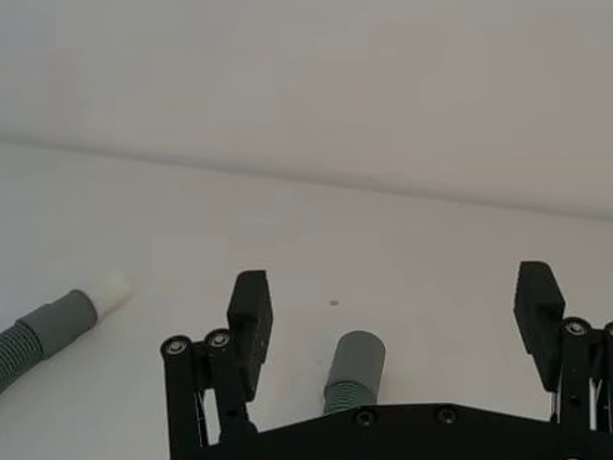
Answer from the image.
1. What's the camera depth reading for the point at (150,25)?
~0.510 m
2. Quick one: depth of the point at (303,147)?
~0.542 m
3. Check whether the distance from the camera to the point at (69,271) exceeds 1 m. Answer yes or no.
no
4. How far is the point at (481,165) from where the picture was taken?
~0.486 m
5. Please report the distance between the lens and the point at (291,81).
~0.503 m
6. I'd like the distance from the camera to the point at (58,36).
~0.539 m
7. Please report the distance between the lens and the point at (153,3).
~0.497 m
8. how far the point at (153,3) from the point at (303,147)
~0.176 m
